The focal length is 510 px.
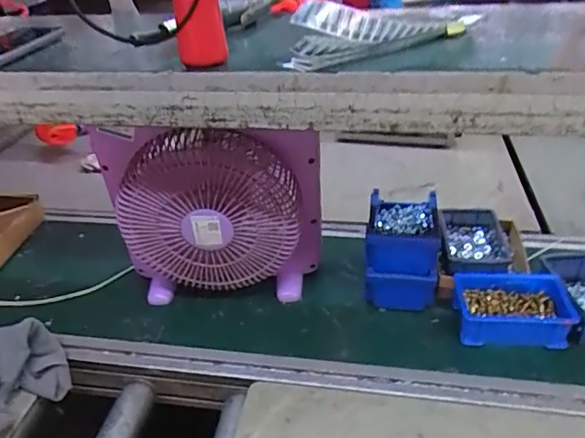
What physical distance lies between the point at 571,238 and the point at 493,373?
15.52 inches

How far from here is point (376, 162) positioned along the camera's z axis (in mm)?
1234

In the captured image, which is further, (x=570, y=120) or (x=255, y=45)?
(x=255, y=45)

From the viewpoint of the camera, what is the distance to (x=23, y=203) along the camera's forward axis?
94.5 cm

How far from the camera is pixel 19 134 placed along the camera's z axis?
4.044ft

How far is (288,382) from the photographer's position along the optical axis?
26.33 inches

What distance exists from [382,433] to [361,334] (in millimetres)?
160

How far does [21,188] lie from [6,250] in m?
0.312

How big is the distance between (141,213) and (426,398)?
450 mm

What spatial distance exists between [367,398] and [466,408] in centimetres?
12.3

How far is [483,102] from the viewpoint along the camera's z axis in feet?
1.605

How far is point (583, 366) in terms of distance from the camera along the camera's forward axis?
0.697m

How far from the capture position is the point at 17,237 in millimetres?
947

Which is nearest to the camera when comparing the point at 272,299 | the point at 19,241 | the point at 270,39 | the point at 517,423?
the point at 517,423

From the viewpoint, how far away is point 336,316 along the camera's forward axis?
2.519 ft

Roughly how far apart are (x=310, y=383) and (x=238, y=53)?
436mm

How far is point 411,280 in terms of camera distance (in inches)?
29.54

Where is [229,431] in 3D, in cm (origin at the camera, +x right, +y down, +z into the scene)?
(-7.7, 26.1, 62.0)

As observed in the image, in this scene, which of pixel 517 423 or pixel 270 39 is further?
pixel 270 39

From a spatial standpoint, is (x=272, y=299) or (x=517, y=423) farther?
(x=272, y=299)

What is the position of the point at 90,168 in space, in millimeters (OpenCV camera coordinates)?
(-460, -116, 1153)

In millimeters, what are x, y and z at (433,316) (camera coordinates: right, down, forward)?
(214, 147, 767)

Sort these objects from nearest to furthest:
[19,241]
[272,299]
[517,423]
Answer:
[517,423]
[272,299]
[19,241]
